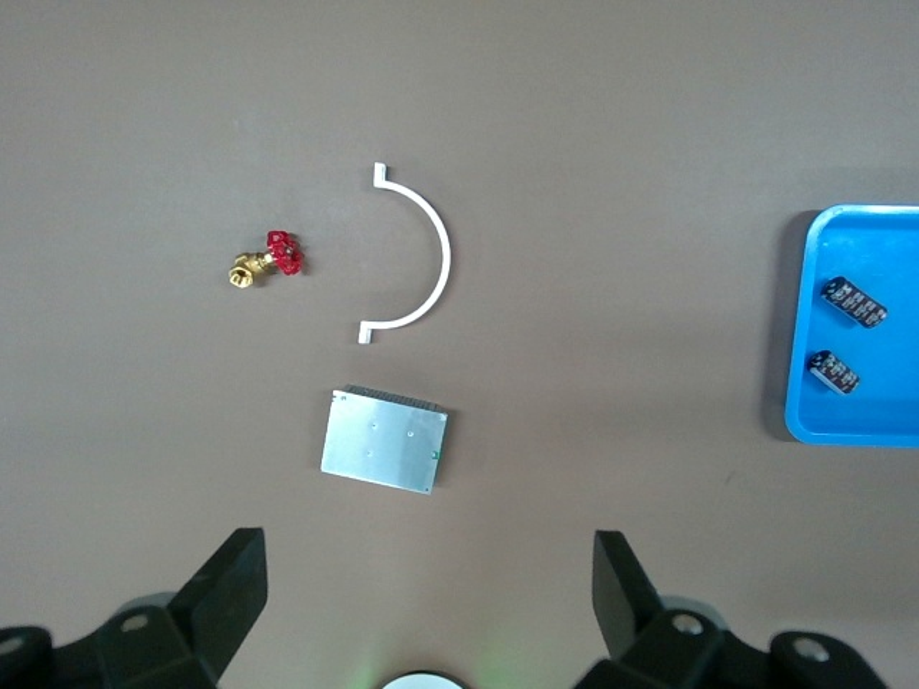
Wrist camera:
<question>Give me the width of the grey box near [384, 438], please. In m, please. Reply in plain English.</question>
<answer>Something like 0.130 metres.</answer>
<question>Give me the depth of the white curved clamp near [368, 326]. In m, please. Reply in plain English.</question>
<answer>Roughly 0.622 metres from the viewpoint.</answer>
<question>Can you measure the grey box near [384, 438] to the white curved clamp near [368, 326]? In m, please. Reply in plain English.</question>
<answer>That's roughly 0.127 metres.</answer>
